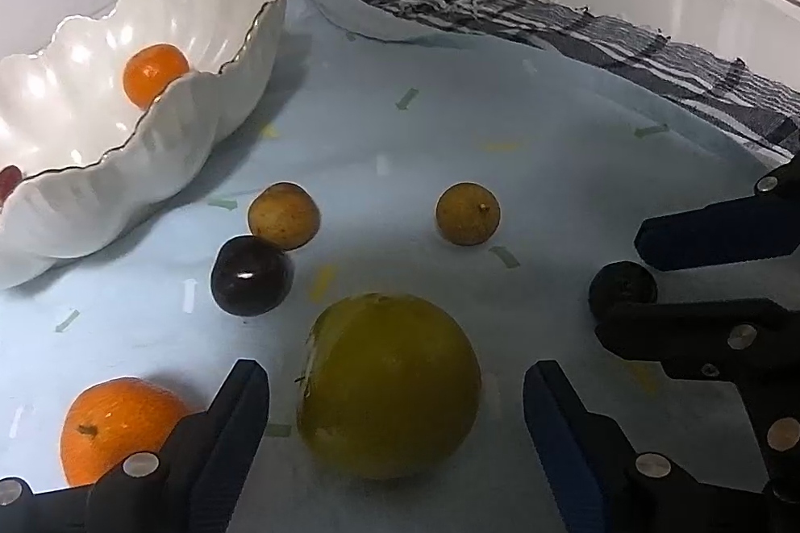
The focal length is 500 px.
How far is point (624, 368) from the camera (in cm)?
13.1
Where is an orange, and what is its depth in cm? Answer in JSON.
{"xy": [121, 429], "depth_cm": 10.8}
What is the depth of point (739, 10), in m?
0.296
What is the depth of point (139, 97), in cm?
26.3
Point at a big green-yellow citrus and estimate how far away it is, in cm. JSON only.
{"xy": [387, 385], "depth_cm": 10.2}
